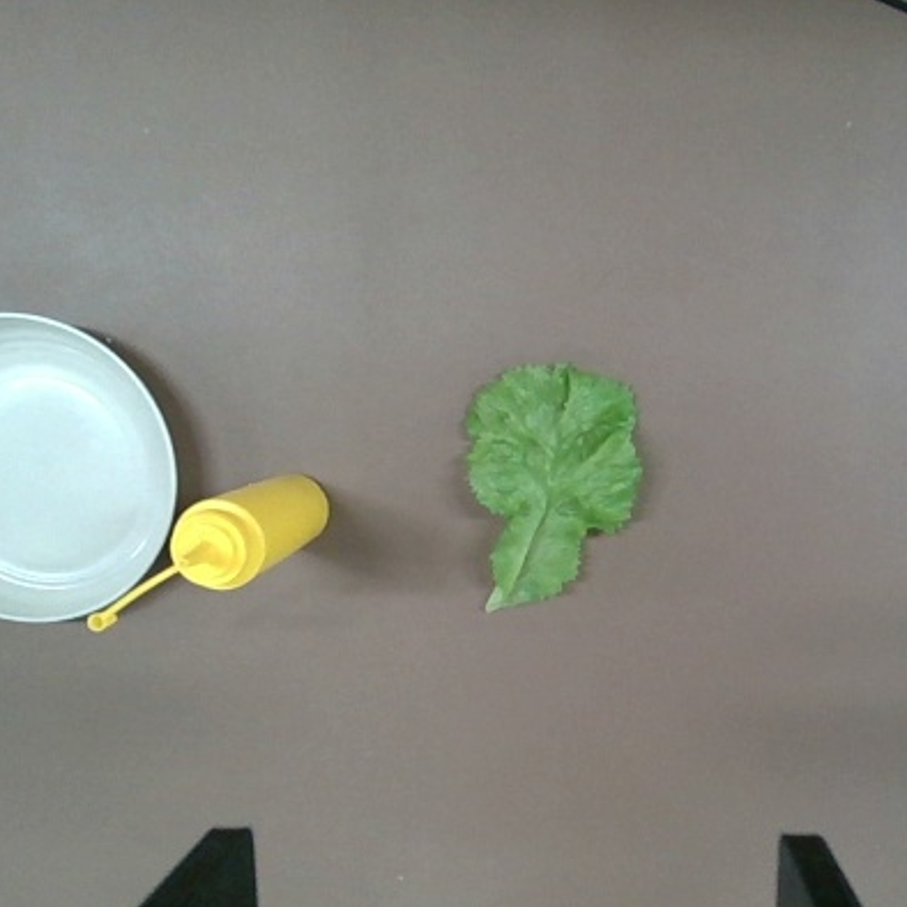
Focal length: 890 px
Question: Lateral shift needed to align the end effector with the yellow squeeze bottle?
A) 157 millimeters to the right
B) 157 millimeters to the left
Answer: B

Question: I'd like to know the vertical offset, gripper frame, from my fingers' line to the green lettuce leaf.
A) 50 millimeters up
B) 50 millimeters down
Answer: A

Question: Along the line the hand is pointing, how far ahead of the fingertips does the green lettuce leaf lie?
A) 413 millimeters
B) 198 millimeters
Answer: A

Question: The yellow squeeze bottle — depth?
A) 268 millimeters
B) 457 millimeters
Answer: B

